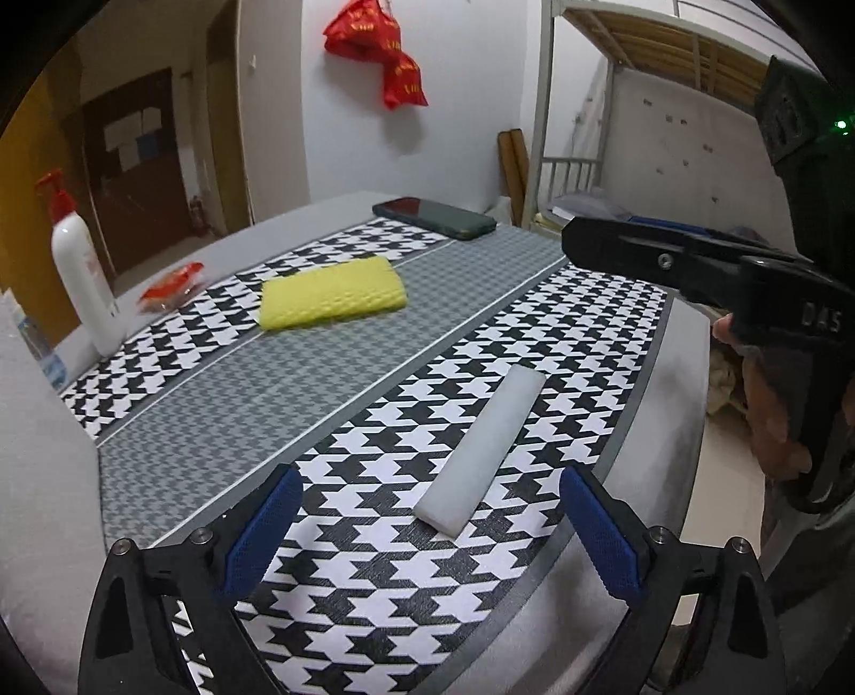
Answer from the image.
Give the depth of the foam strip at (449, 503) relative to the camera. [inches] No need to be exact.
Approx. 5 in
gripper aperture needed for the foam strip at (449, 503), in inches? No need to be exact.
Approx. 1 in
